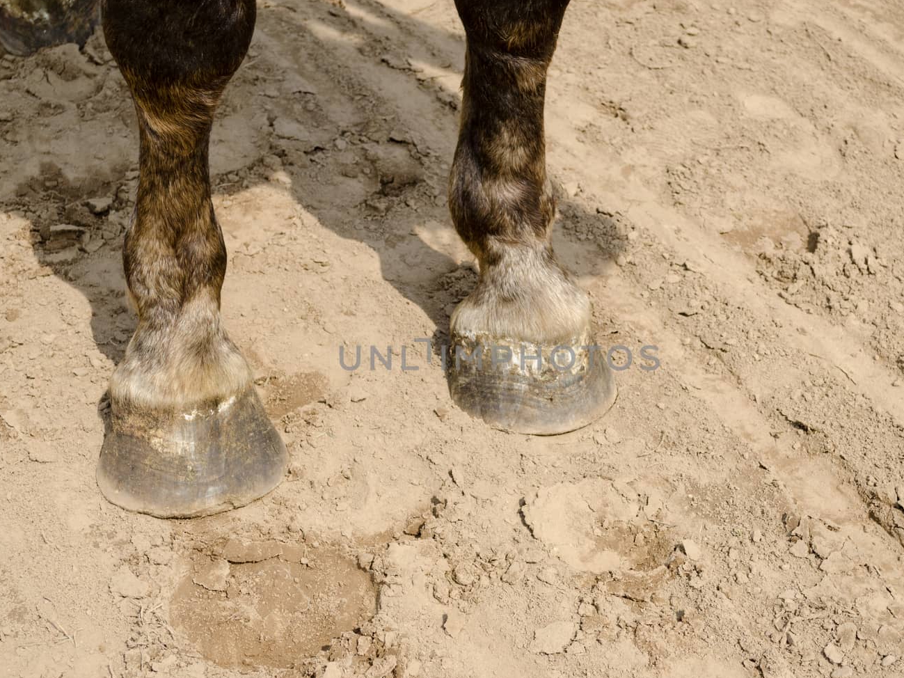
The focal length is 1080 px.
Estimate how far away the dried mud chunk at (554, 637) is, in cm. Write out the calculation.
Opposite edges: (534, 635), (575, 635)
True span ≈ 9.3 cm
Span in pixels = 575 - 534 = 41 px
Depth = focal length × true span / span in pixels = 1080 × 9.3 / 41 = 245.0 cm
